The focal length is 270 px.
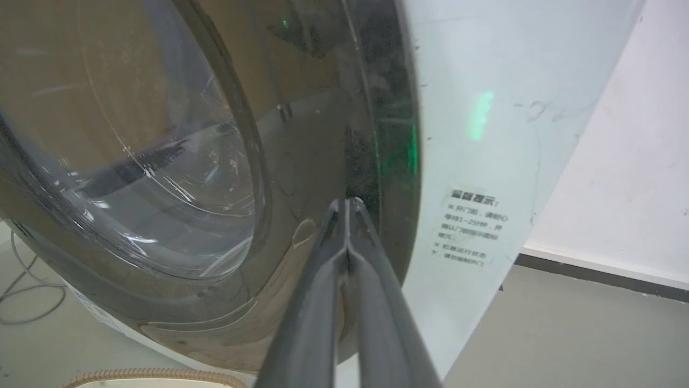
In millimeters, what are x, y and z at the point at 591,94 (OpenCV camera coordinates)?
(89, -36, 90)

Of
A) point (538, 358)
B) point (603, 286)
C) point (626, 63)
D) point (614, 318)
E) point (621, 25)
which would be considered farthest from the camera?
point (603, 286)

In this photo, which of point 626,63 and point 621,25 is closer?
point 621,25

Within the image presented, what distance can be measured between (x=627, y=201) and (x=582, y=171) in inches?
5.65

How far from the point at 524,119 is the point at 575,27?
0.033 meters

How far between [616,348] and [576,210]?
32.4 cm

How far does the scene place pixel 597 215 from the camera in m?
0.622

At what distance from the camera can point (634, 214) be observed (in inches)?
23.60

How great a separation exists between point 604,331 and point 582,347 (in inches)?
3.71

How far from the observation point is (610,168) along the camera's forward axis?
562 millimetres

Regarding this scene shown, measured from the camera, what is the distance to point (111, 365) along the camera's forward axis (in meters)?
0.471

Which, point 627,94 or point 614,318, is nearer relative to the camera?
point 627,94

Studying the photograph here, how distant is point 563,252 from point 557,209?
14.9 centimetres

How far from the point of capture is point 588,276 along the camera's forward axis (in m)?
0.711

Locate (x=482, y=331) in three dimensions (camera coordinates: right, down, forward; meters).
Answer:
(0.316, 0.314, 0.587)

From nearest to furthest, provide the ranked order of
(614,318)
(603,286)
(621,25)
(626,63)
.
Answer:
(621,25)
(626,63)
(614,318)
(603,286)

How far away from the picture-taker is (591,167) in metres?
0.569

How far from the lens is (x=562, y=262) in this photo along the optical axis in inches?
27.76

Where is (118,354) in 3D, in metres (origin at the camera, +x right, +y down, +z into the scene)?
(-0.434, 0.311, 0.486)

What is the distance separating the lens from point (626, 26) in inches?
3.09

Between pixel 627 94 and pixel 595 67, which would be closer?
pixel 595 67

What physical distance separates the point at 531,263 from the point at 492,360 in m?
0.333

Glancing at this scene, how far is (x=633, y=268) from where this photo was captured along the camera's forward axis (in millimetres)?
670
